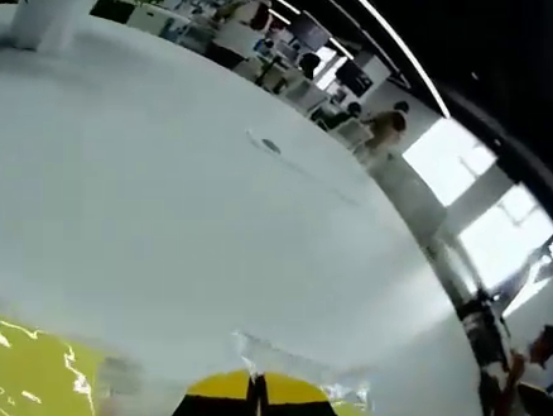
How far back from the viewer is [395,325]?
0.31m

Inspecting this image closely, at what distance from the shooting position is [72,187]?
5.76 inches

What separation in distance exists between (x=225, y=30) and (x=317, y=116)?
5.171 ft

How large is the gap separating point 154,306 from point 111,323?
29mm

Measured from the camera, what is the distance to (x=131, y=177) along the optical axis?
0.19m

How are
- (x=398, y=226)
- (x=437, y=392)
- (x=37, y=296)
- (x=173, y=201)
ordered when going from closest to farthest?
(x=37, y=296), (x=173, y=201), (x=437, y=392), (x=398, y=226)

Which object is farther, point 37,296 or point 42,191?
point 42,191

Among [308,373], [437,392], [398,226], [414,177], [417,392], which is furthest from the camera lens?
[414,177]

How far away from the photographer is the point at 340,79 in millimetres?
3252

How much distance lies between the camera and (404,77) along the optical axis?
201.79 inches

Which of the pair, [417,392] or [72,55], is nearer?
[417,392]

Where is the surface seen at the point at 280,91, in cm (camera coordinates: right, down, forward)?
(5.8, -116.1, 249.0)

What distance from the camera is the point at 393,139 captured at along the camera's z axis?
11.047 feet

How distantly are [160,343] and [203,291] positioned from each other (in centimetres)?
5.0

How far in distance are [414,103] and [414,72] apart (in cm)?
79.1

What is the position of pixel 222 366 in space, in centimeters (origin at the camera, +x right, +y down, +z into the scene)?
(-3.0, 9.0, 13.2)

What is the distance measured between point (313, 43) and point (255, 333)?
3519 millimetres

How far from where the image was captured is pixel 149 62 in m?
0.43

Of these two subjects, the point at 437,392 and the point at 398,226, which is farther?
the point at 398,226

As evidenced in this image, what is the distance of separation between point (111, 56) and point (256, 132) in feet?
1.03

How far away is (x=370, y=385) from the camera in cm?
19.7

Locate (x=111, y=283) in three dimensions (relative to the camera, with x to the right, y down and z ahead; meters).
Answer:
(-0.091, 0.039, 0.123)

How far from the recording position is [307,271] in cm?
26.1
